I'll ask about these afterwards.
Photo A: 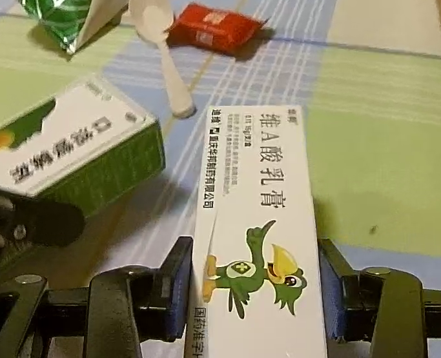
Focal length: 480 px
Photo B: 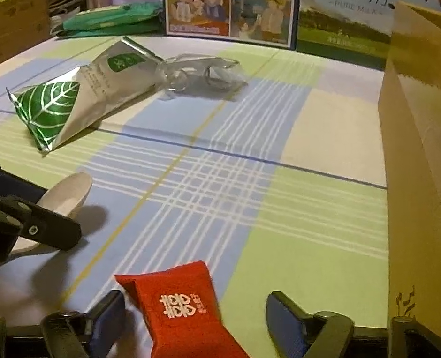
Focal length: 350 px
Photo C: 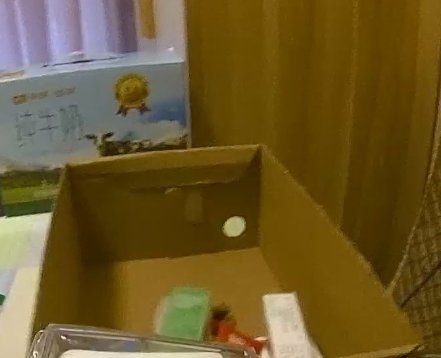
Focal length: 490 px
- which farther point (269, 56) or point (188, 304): point (269, 56)
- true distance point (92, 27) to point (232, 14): 81.1 cm
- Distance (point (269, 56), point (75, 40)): 85.2 cm
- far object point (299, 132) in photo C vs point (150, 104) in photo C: point (299, 132) in photo C
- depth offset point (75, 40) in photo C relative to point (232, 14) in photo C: 67.9 cm
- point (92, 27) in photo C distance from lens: 144.4 cm
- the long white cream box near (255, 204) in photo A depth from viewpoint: 14.5 cm
